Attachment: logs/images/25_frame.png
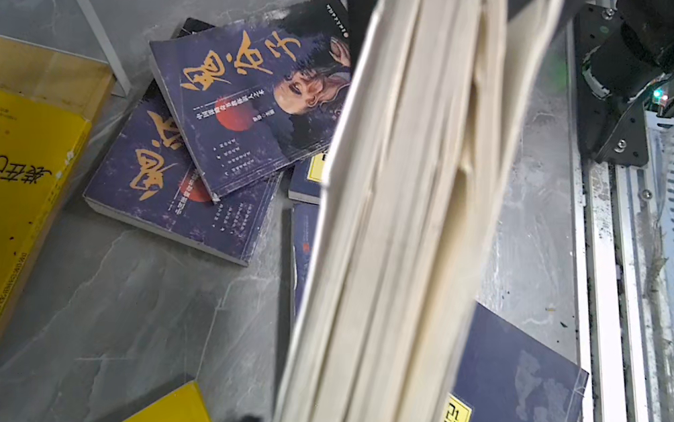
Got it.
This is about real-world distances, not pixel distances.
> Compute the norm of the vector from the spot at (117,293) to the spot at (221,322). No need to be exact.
9 cm
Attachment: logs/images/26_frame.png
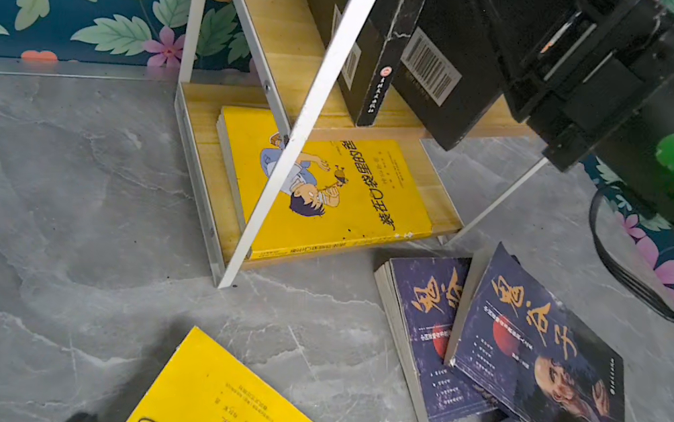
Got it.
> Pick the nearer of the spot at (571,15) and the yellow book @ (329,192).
the spot at (571,15)
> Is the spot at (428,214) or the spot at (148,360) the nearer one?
the spot at (148,360)
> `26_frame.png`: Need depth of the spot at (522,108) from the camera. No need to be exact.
20 cm
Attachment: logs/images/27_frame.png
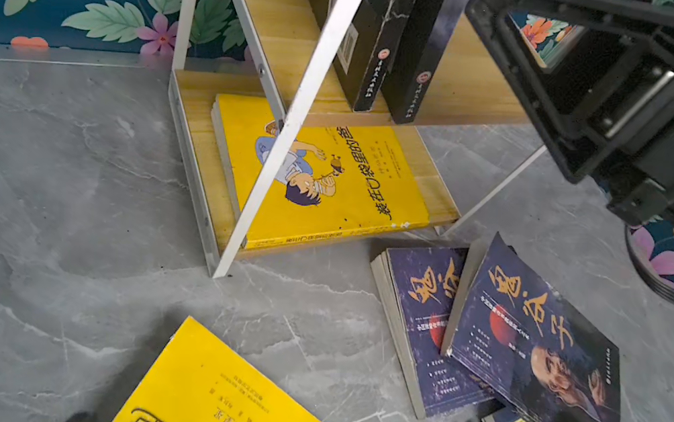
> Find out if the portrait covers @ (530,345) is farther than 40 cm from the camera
yes
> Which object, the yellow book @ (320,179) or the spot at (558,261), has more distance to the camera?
the spot at (558,261)
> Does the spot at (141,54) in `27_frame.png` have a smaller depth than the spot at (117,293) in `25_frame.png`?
no
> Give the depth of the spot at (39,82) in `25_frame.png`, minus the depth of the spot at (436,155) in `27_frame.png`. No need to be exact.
-24 cm
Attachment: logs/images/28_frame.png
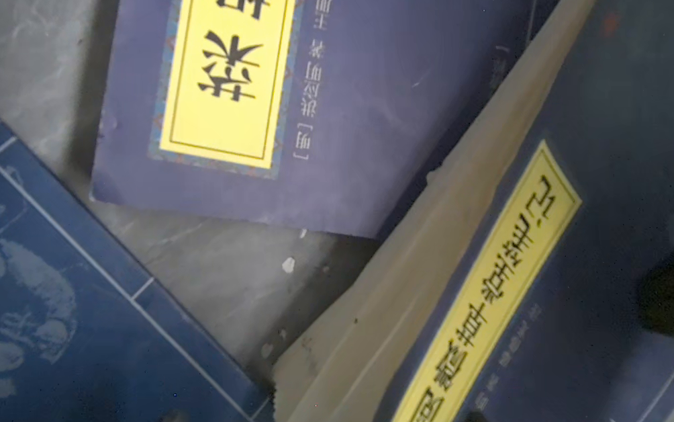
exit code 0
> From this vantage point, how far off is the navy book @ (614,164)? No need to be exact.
15 cm
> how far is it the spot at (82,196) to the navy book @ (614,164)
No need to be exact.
17 cm
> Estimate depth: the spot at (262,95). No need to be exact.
12 cm
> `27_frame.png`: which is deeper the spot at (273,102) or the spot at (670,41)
the spot at (273,102)
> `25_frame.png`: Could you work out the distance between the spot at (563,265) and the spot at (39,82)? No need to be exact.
51 cm
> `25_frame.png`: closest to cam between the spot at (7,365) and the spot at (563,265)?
the spot at (7,365)
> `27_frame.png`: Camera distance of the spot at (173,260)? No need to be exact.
39 cm
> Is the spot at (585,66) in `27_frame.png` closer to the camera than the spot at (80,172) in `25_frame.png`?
yes
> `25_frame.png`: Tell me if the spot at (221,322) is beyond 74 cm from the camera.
no
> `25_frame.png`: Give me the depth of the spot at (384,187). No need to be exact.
6 cm
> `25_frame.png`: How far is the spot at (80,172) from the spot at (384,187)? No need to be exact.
42 cm
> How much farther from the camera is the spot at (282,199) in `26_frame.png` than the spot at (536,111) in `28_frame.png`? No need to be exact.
28 cm
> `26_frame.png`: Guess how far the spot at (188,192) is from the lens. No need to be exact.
44 cm
